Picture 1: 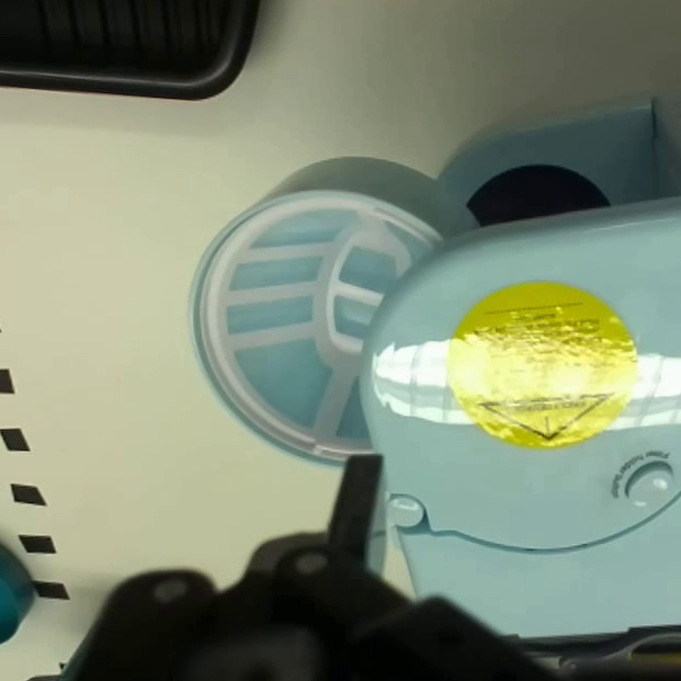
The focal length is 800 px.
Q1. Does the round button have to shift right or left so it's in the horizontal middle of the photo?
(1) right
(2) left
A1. (2) left

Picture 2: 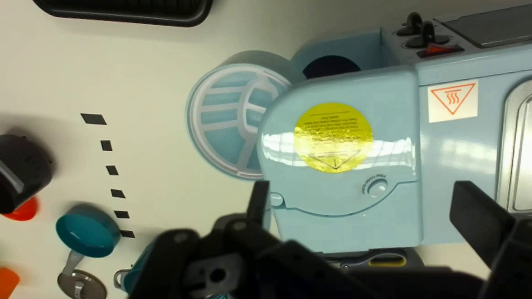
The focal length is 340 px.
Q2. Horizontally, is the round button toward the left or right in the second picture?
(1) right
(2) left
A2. (1) right

